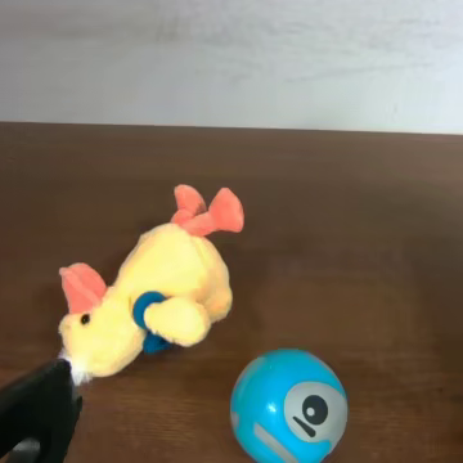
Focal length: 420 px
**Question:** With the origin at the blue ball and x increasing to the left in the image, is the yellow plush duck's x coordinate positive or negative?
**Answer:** positive

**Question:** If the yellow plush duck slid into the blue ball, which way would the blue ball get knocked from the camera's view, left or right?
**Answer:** right

